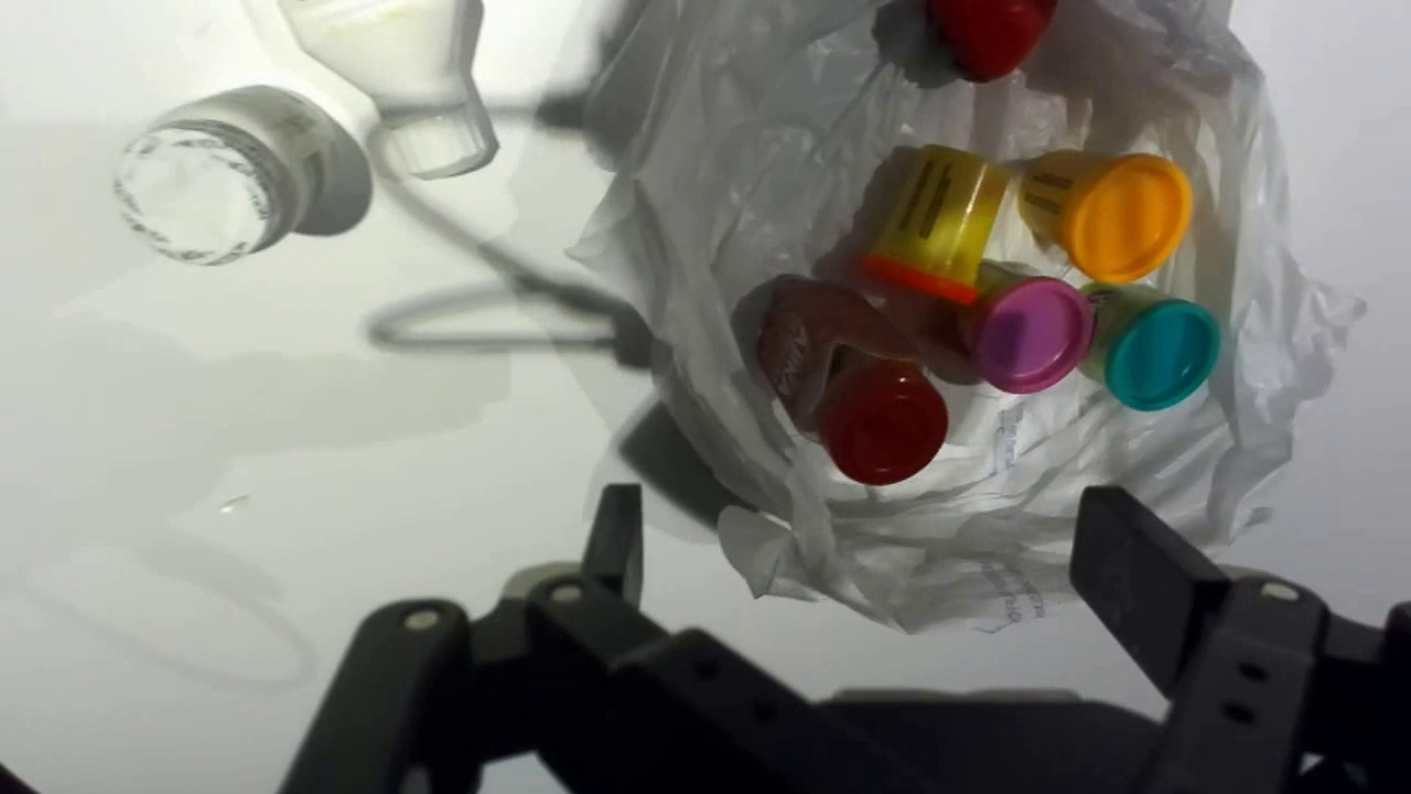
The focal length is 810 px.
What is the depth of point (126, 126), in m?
0.296
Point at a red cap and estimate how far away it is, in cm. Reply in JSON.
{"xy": [884, 420], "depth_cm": 29.0}
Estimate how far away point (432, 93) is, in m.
0.279
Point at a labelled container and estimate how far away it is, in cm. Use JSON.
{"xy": [1105, 205], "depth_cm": 32.2}
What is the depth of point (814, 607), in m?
0.468
